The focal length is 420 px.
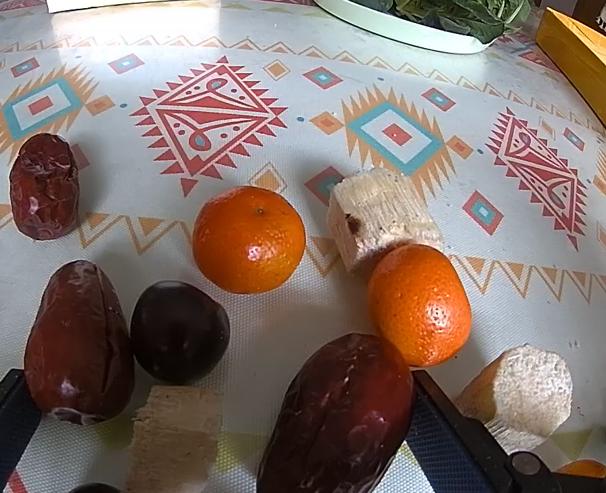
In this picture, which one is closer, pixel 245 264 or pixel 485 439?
pixel 485 439

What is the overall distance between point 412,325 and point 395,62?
8.04 inches

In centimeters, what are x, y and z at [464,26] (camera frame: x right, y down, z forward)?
(12.0, -15.1, 24.9)

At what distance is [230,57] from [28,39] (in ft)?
0.51

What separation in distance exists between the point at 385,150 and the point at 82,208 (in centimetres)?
13.4

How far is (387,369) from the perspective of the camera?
0.310 ft

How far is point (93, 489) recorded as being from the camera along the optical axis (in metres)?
0.07

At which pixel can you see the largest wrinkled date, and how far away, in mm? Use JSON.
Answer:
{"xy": [334, 430], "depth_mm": 85}

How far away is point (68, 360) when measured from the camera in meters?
0.08

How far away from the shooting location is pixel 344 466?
3.20 inches

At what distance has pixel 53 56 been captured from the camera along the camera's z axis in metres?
0.21

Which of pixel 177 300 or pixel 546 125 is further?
pixel 546 125

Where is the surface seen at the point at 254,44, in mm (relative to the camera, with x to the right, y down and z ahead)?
(-26, -126, 238)

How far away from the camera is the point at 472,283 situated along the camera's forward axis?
0.495 feet

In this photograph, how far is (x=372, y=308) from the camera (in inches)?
4.47

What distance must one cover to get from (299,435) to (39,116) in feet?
0.62

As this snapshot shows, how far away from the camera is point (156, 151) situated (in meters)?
0.17

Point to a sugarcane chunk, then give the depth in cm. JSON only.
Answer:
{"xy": [175, 444], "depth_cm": 7.5}

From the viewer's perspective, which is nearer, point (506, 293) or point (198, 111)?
point (506, 293)
